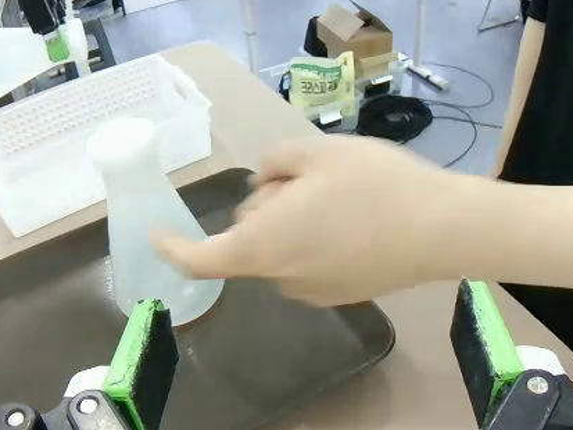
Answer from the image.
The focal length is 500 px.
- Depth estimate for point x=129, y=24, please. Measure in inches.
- ~141.3 inches
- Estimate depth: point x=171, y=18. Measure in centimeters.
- ~357.3 centimeters
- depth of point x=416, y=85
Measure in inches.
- ~102.3 inches
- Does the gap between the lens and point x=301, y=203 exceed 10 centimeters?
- Yes
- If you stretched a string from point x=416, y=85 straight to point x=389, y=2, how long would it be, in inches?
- ~58.8 inches
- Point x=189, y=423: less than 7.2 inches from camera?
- No
